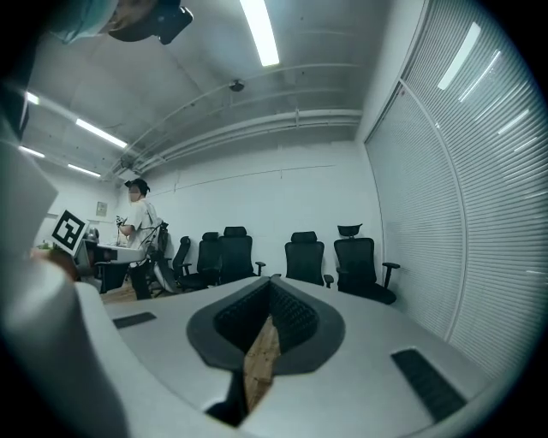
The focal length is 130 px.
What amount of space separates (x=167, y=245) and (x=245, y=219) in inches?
78.71

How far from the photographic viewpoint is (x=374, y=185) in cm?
146.3

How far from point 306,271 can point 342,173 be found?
1.553 metres

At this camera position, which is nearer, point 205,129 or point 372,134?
point 372,134

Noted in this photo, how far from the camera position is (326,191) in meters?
1.848

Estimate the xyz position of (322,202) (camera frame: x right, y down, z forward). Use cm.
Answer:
(73.1, -21.6, 184.0)

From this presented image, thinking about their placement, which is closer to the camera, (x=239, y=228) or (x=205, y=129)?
(x=239, y=228)

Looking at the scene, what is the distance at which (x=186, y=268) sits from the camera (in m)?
1.732

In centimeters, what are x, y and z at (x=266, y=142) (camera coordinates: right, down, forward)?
(-11.5, -136.8, 218.1)

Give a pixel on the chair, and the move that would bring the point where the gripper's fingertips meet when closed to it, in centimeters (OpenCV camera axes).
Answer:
(306, 256), offset (42.8, 44.8, 147.2)

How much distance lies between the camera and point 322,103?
1786mm

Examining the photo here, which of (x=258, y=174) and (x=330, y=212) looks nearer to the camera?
(x=330, y=212)

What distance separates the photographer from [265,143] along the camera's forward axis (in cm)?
218.4

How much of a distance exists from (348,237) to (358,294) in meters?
0.831

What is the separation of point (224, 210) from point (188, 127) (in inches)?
78.55

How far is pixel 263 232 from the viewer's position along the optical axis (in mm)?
1960

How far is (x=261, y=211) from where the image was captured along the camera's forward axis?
2010 millimetres

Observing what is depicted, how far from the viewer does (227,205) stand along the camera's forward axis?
7.052 feet
